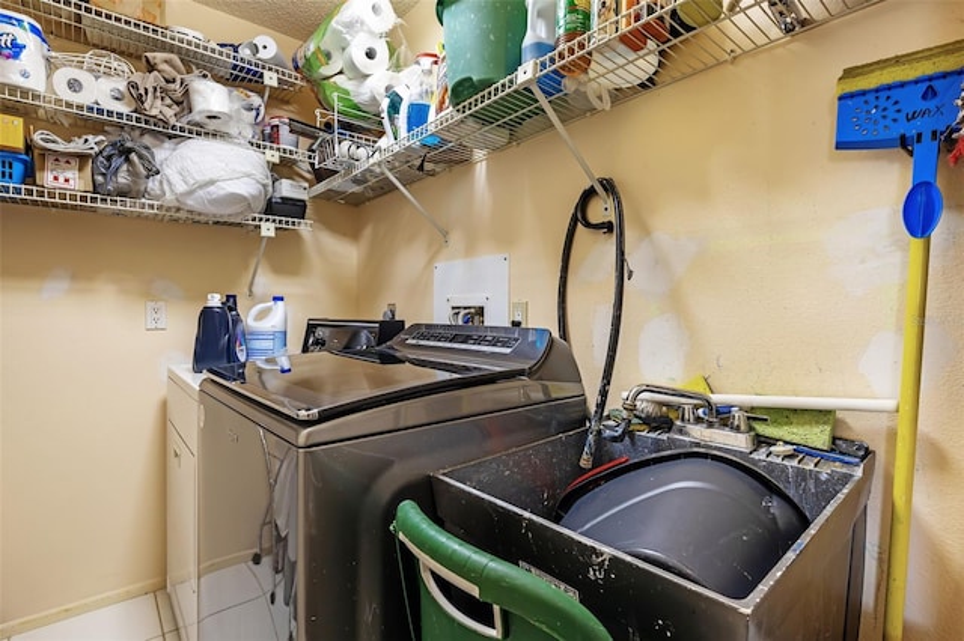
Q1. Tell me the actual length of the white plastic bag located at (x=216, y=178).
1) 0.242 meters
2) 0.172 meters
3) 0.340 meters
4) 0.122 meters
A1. 3

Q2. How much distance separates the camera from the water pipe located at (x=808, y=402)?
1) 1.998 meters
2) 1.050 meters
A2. 2

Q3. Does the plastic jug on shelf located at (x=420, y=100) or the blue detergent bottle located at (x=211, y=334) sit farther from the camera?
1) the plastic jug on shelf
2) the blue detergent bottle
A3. 2

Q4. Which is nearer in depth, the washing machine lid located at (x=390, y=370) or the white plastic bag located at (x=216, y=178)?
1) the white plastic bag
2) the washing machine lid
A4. 2

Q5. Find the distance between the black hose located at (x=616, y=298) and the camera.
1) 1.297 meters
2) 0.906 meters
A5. 1

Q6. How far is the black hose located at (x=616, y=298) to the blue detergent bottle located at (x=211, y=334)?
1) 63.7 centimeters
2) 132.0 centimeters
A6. 2

